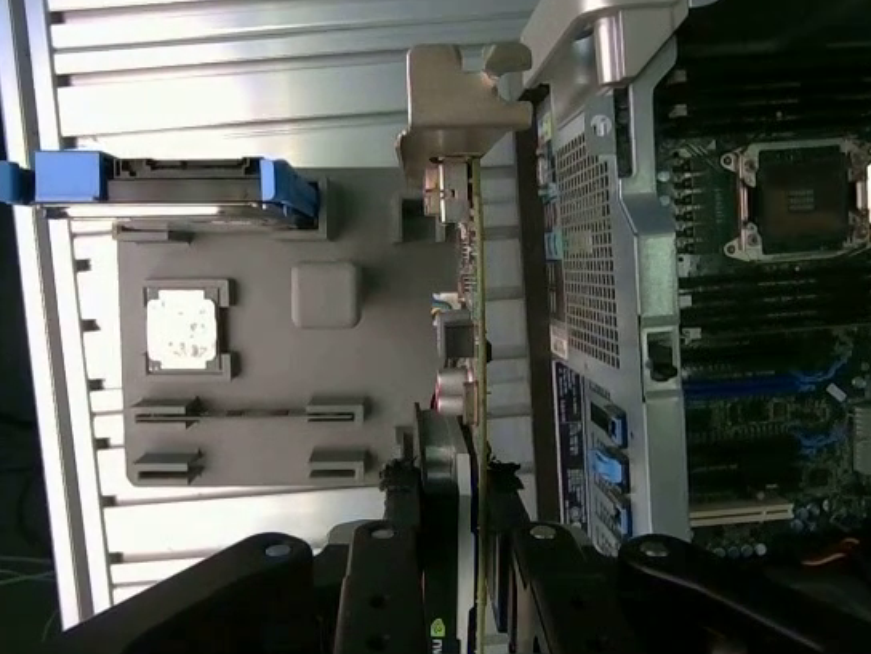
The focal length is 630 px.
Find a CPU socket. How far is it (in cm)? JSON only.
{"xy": [802, 189], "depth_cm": 39.6}
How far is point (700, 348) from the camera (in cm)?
40.2
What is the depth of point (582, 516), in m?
0.396
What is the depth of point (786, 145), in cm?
39.5
